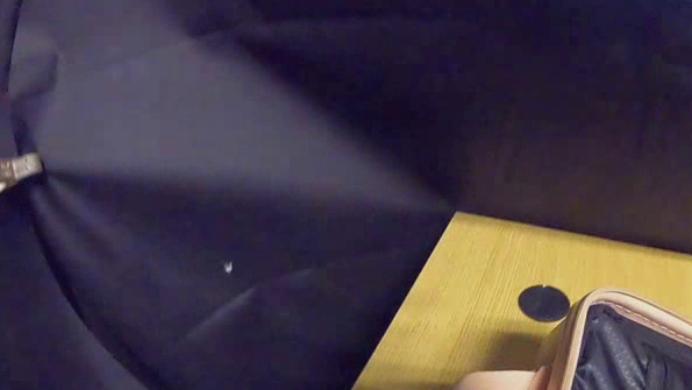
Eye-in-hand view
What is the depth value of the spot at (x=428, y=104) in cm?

30.3 centimetres

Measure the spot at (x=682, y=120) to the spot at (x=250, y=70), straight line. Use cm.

37.0 centimetres

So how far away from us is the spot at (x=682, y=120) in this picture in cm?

19.4 centimetres

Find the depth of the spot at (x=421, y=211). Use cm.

39.6 centimetres

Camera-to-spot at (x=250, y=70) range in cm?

32.2 centimetres

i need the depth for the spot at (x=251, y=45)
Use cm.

30.8 centimetres

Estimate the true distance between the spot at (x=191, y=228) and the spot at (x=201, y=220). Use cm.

1.6 centimetres

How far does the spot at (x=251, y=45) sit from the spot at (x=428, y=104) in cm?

17.2 centimetres

